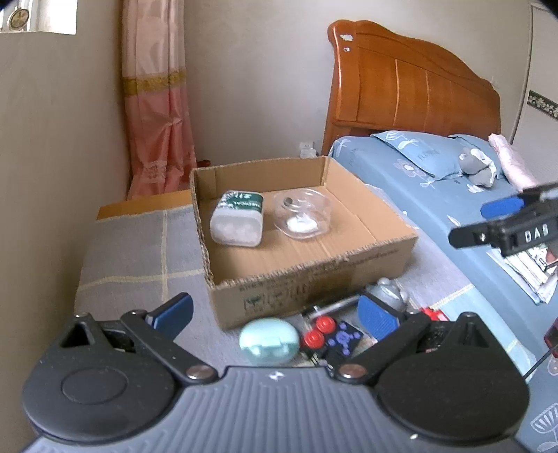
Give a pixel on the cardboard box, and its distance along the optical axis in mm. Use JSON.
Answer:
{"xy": [314, 223], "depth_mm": 368}

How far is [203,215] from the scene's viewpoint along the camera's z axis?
15.35 inches

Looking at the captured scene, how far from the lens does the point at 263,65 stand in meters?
1.016

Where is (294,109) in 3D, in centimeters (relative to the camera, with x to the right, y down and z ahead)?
(9.5, -62.8, 120.2)

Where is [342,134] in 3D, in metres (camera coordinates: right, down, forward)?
(0.325, -0.482, 1.164)

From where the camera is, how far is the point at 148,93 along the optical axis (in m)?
0.672

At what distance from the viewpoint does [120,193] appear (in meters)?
0.726

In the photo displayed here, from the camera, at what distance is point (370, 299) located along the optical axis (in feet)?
0.405

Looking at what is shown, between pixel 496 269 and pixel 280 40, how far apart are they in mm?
1228

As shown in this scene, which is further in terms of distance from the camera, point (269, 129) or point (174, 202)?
point (269, 129)

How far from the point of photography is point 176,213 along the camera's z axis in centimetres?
40.6

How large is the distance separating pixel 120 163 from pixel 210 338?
28.73 inches

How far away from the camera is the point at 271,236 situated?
1.167 ft

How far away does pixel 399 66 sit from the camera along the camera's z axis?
1044 mm

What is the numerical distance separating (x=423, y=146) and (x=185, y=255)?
43.30 inches

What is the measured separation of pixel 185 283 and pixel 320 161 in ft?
1.032

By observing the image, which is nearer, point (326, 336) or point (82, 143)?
point (326, 336)

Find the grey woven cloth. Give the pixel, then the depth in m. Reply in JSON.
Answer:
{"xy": [136, 244], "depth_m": 0.340}

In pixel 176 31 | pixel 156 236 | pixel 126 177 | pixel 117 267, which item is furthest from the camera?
pixel 126 177
